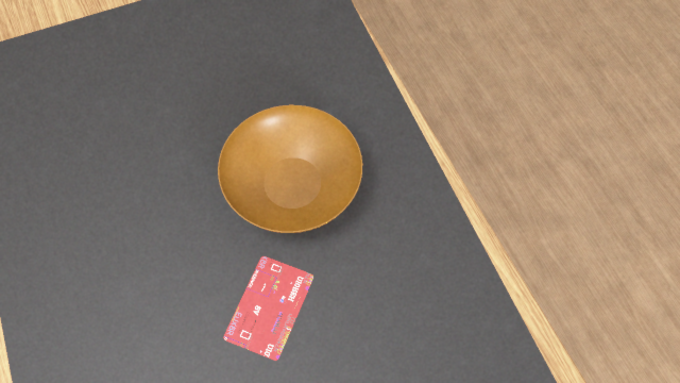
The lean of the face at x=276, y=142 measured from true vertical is 56°.
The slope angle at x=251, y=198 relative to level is 34°.
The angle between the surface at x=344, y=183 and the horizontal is 39°.
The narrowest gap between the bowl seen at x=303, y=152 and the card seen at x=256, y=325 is 3.1 cm.
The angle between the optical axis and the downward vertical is 26°.
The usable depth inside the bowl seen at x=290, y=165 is 3.6 cm.
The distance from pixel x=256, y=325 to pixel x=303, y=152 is 18.1 cm.
